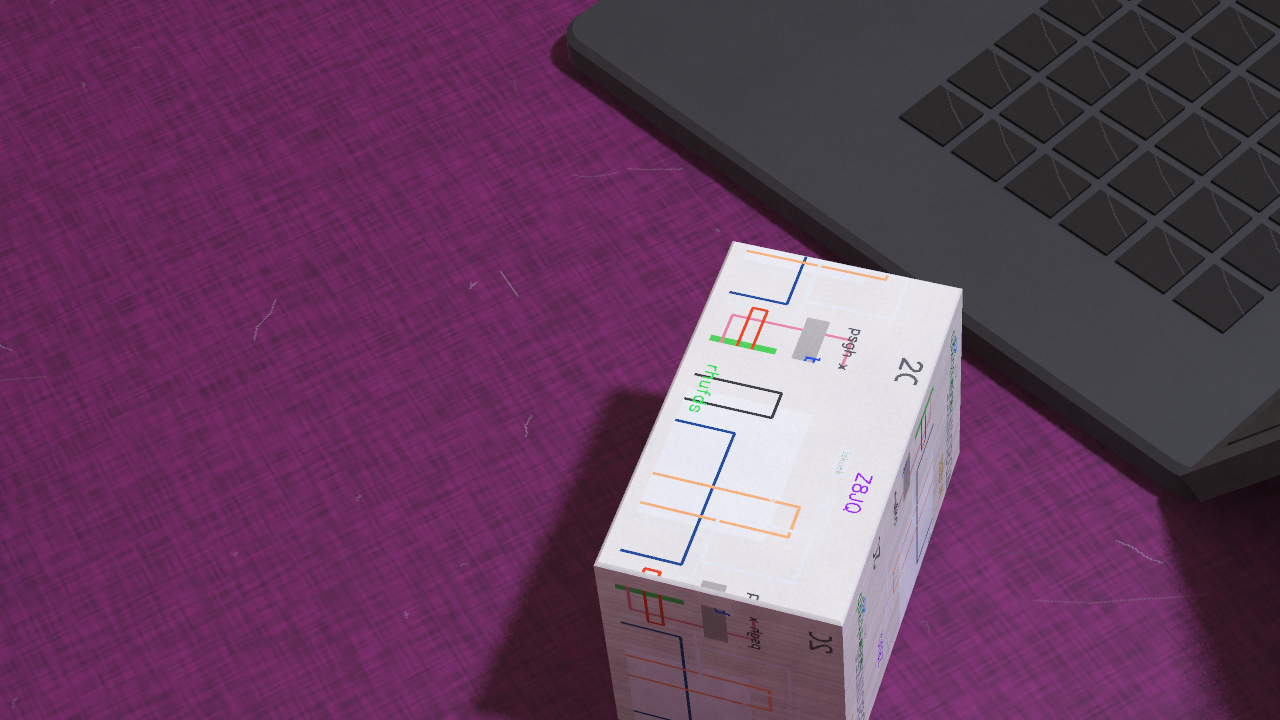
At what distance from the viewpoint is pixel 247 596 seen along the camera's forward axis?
2.194 feet

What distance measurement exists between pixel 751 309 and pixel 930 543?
0.260 ft

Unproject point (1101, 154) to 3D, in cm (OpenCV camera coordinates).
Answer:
(12.2, -5.4, 72.1)

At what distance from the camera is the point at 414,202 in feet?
2.454

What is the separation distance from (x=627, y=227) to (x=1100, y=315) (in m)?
0.131

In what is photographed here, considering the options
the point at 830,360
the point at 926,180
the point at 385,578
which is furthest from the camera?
the point at 926,180

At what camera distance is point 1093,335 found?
0.684m

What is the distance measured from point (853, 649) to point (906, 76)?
21.1cm

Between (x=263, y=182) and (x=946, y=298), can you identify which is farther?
(x=263, y=182)

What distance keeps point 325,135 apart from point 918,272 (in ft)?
0.583

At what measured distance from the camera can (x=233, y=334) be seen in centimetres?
72.3

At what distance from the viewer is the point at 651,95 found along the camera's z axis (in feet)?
2.463

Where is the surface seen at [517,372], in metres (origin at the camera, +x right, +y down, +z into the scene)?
(-0.032, 0.003, 0.707)

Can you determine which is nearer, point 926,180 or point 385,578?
point 385,578

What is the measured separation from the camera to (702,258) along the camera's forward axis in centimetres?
72.7

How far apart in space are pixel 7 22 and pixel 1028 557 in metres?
0.351

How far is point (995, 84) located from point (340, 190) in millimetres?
182

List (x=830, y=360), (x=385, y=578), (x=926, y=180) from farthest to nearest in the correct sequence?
(x=926, y=180)
(x=385, y=578)
(x=830, y=360)

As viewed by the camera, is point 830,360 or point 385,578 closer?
point 830,360

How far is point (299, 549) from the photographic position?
0.676m

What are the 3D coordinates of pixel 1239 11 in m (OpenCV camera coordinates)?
(0.166, -0.096, 0.753)

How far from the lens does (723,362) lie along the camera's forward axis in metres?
0.620

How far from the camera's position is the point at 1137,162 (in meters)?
0.719
